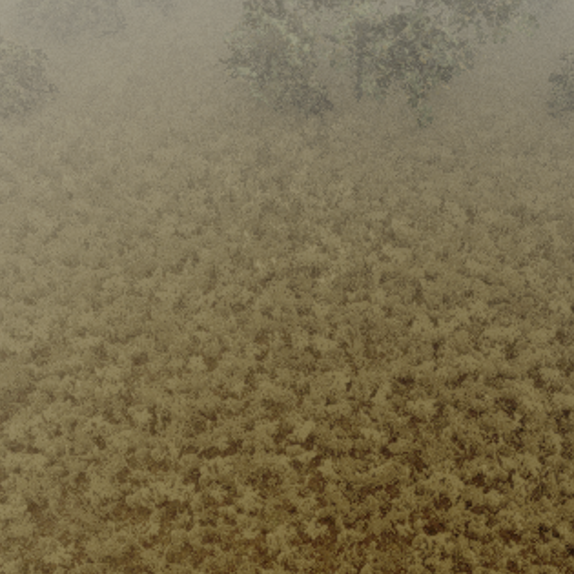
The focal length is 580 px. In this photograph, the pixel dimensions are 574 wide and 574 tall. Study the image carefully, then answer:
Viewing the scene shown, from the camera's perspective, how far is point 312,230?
702 inches

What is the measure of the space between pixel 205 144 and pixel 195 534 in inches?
580

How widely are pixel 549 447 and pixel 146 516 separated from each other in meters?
8.45

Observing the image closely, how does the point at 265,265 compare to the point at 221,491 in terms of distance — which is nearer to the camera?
the point at 221,491

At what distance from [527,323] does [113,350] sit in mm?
10274

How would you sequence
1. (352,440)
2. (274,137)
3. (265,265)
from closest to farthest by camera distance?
(352,440) → (265,265) → (274,137)

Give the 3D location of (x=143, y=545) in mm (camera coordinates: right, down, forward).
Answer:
(-2611, 4829, 10932)

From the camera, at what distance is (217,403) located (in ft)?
42.4

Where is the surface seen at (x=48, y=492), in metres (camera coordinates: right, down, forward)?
(-4.48, 3.97, 11.52)

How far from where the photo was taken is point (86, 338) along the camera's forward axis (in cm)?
1463

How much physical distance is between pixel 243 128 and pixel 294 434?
13.1 meters

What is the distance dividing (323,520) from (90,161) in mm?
15050

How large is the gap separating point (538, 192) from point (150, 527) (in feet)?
50.7

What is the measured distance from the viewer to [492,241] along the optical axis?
1721 centimetres

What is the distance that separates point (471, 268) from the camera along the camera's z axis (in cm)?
1593

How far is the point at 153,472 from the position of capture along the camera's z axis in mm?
12070

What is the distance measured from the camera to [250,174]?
19.9m

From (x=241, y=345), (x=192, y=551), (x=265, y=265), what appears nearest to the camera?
(x=192, y=551)

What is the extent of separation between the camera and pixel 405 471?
11520 millimetres

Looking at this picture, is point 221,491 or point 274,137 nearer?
point 221,491

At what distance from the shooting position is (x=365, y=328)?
14767 millimetres

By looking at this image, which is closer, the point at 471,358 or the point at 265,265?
the point at 471,358

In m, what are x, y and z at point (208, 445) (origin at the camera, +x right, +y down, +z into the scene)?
(-1.58, 3.36, 12.33)
